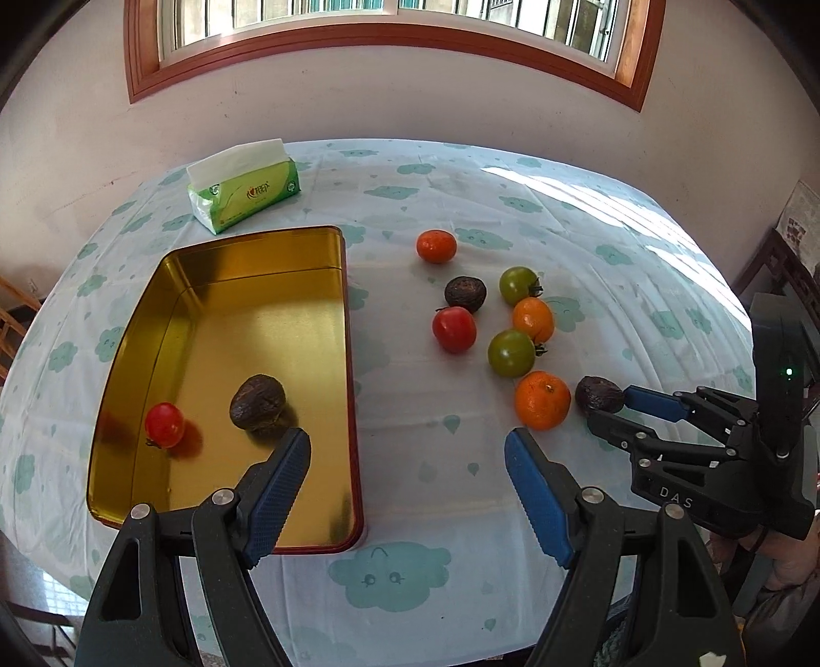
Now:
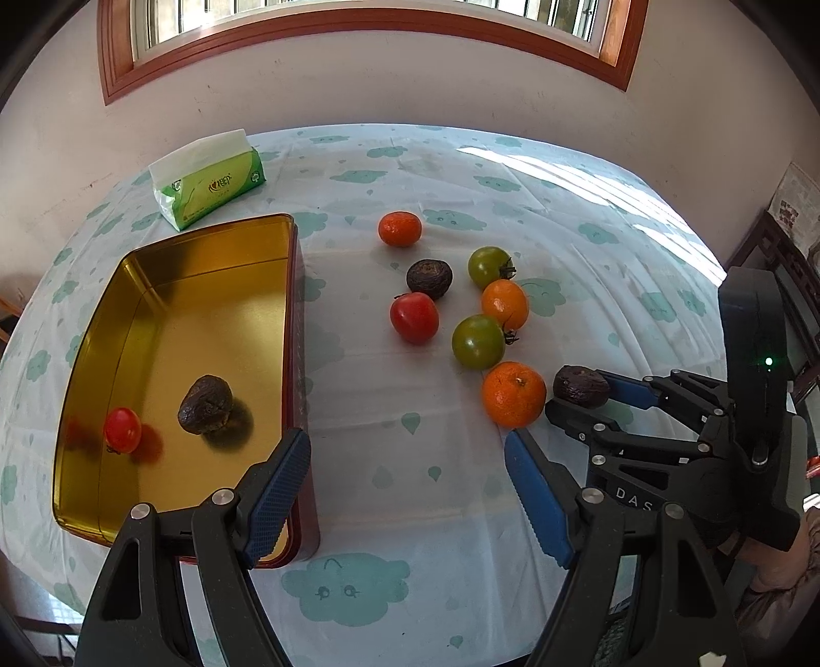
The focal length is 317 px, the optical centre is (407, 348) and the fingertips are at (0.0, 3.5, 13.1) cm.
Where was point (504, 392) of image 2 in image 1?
[536, 397]
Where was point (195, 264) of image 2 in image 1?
[238, 268]
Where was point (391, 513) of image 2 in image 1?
[435, 504]
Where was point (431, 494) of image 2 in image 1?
[470, 488]
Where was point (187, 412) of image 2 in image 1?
[243, 409]
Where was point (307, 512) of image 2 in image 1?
[358, 504]
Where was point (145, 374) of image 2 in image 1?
[181, 371]
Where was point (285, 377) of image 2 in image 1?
[349, 378]
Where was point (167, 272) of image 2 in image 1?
[208, 273]
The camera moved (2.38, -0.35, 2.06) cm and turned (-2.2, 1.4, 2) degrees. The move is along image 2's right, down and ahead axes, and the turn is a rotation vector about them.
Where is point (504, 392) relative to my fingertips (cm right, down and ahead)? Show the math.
Same point in image 1: (536, 397)
Lens distortion: too large to triangulate
Estimated depth ≈ 17.2 cm
Right of the camera ≈ 5.5 cm
Down from the camera ≈ 2.5 cm
Offset = (right, down, depth) − fingertips = (5.5, 2.5, 17.2) − (0.0, 3.5, 13.1) = (5.5, -1.0, 4.1) cm
Would the fingertips close on that exact spot? no
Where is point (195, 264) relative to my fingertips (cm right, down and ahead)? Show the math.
Same point in image 1: (238, 268)
Lens distortion: too large to triangulate
Estimated depth ≈ 23.1 cm
Right of the camera ≈ -19.1 cm
Down from the camera ≈ -7.6 cm
Offset = (right, down, depth) − fingertips = (-19.1, -7.6, 23.1) − (0.0, 3.5, 13.1) = (-19.1, -11.1, 10.0) cm
Would the fingertips close on that exact spot? no
